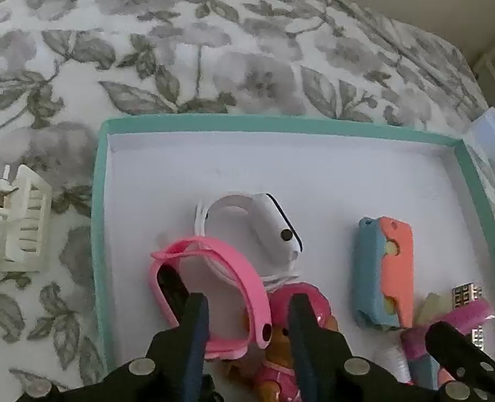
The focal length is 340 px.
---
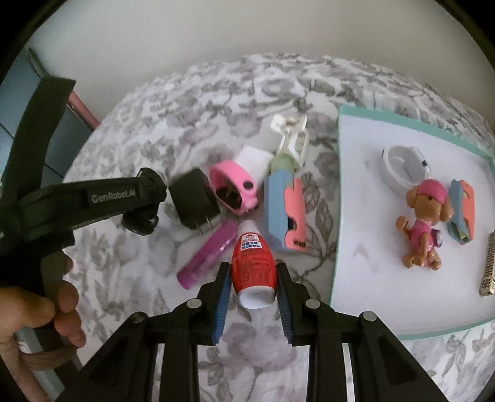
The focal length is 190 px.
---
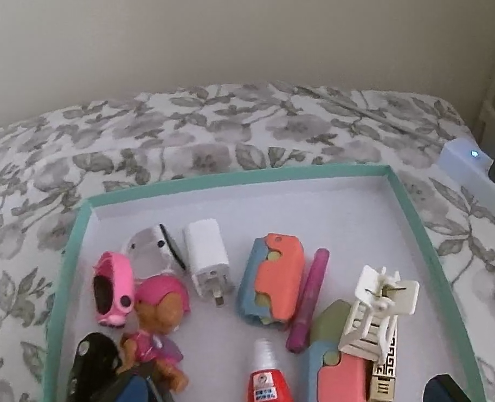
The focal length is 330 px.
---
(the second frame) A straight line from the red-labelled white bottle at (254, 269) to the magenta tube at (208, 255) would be 8.3 cm long.
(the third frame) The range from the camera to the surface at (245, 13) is 46.1 cm.
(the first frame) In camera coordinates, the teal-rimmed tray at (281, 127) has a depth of 21.5 cm.
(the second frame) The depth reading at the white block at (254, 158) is 18.2 cm.
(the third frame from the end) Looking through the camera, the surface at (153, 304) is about 16.9 cm away.
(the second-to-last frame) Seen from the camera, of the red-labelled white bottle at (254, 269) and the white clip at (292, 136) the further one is the white clip.
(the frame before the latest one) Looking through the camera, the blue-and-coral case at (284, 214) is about 15.2 cm away.
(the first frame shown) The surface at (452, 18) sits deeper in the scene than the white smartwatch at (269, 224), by 24.7 cm.
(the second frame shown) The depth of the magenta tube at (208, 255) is 17.6 cm.
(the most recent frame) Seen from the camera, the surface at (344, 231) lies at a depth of 28.1 cm.
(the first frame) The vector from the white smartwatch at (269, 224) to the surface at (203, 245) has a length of 3.8 cm.
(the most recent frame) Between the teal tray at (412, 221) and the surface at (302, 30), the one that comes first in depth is the teal tray at (412, 221).
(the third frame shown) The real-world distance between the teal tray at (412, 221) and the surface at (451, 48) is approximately 38.4 cm.
